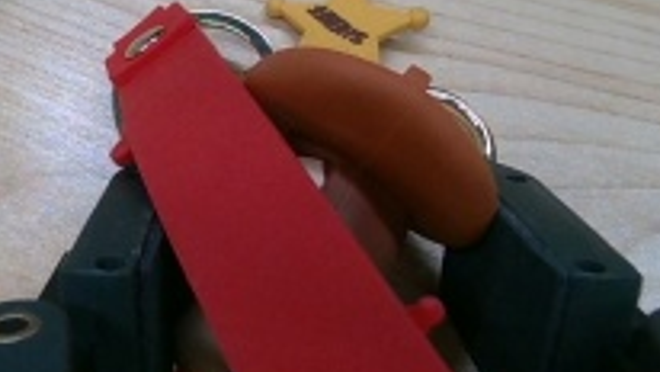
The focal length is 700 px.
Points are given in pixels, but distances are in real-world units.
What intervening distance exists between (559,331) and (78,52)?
0.095 meters

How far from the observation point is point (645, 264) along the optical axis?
118mm

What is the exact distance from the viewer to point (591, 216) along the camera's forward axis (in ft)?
0.394

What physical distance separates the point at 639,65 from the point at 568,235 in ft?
0.223

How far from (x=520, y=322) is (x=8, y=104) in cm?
9.2

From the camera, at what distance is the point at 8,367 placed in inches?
2.39

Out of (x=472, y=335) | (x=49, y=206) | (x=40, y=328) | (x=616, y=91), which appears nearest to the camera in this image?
(x=40, y=328)

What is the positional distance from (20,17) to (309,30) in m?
0.056

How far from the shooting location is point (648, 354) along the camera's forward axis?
0.070 meters

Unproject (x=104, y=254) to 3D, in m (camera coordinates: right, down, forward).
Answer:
(-0.025, 0.007, 0.073)

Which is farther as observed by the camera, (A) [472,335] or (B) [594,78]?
(B) [594,78]

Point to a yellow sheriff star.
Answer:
[350,11]

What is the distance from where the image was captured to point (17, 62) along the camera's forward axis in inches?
4.82

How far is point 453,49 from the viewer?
0.435 feet

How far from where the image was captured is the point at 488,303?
0.088m

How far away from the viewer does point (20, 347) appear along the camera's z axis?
0.208ft

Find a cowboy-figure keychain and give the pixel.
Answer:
(354, 149)

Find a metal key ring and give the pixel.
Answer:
(225, 24)

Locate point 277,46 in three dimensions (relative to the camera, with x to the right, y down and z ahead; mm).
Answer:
(-10, -26, 128)

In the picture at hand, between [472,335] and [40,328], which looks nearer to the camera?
[40,328]

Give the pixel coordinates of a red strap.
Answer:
(289,299)
